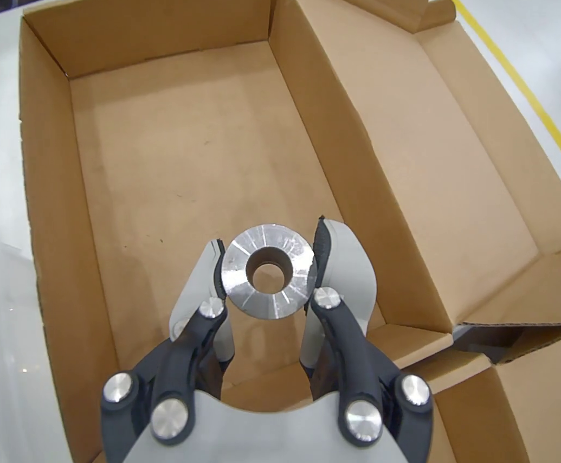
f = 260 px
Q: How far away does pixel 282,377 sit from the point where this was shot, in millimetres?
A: It's 172 millimetres away.
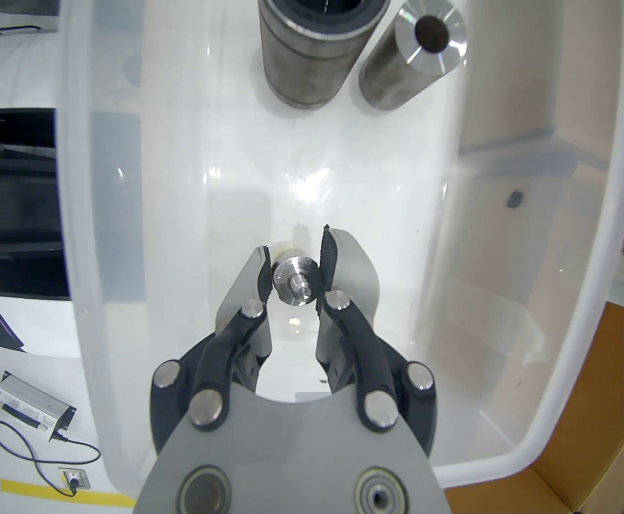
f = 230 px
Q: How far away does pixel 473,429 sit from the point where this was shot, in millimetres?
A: It's 124 millimetres away.
